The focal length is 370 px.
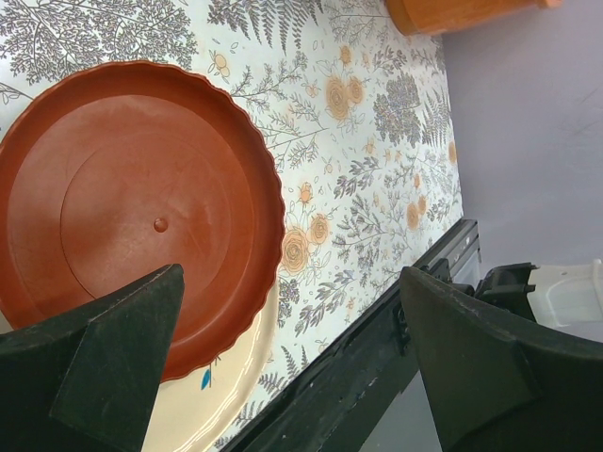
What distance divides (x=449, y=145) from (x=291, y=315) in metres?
0.490

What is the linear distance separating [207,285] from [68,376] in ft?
0.544

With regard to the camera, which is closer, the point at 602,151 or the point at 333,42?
the point at 333,42

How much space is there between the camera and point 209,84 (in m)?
0.218

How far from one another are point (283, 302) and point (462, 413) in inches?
9.08

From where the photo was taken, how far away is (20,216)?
163 millimetres

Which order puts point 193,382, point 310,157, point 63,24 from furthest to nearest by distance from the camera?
point 310,157 > point 193,382 > point 63,24

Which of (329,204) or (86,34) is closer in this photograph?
(86,34)

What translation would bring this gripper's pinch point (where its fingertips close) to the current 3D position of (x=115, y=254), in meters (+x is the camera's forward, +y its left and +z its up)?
(0.047, 0.094, 0.005)

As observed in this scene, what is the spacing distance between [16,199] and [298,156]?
223mm

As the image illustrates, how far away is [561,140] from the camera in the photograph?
2.018 feet

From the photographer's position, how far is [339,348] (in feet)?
1.263

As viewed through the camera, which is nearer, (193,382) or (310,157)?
(193,382)

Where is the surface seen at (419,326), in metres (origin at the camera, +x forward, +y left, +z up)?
(0.127, -0.043, -0.033)

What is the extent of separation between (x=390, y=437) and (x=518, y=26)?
0.656m

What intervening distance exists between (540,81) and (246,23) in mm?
549

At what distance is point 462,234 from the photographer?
27.32 inches

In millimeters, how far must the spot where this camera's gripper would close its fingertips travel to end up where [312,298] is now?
206

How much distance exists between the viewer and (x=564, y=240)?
2.188ft

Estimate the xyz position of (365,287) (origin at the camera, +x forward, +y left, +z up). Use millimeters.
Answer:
(423, -81, -67)

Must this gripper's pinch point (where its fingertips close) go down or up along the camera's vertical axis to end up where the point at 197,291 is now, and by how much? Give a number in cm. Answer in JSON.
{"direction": "down", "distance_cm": 2.1}

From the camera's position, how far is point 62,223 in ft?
0.580

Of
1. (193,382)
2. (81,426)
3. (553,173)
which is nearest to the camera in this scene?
(81,426)

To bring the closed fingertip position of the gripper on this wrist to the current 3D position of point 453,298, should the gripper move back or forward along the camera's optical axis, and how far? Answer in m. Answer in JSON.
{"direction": "back", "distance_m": 0.045}

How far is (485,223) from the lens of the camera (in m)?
0.742

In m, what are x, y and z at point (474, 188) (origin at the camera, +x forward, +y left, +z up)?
(0.727, -0.357, 0.080)

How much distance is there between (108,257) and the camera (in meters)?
0.193
